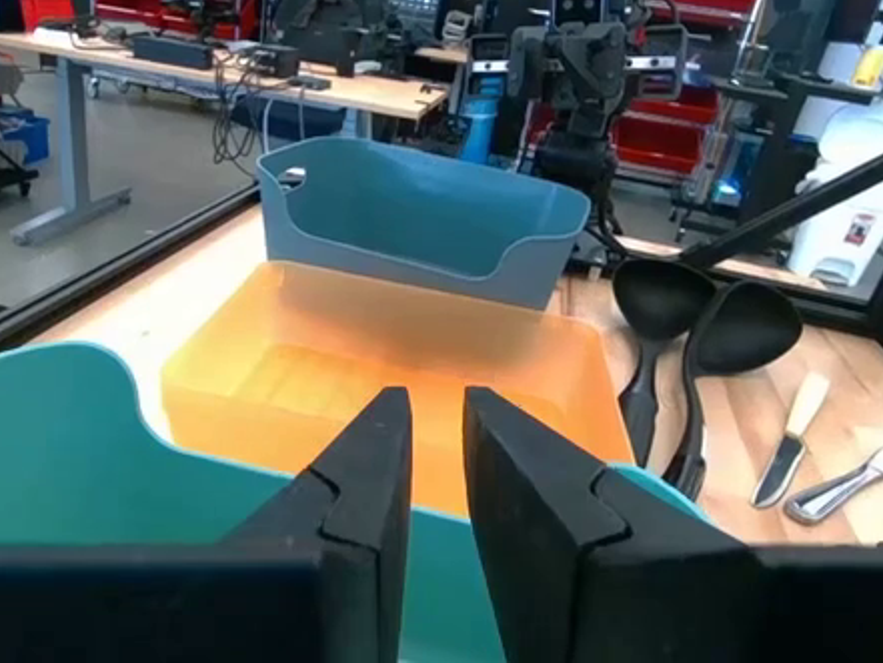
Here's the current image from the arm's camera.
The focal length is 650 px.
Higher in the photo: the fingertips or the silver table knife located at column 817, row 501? The fingertips.
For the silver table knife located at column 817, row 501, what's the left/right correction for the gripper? 11.0in right.
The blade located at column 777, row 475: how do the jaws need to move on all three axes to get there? 10.4in right, 8.1in down, 11.2in forward.
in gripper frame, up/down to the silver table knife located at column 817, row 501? 8.3in down.
